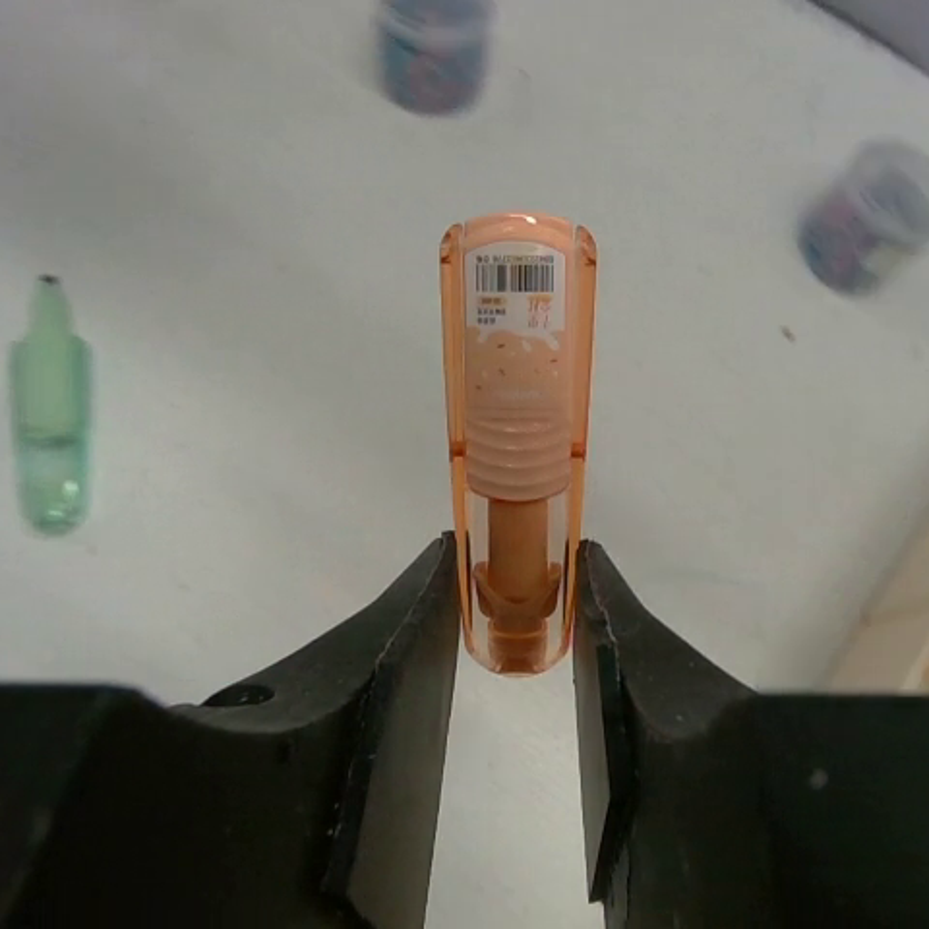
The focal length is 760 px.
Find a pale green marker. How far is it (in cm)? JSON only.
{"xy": [49, 366], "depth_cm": 31.9}
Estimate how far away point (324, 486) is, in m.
0.33
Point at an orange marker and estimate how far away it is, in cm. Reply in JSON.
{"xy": [517, 269], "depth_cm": 12.4}
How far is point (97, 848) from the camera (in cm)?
3.5
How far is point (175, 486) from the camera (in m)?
0.31
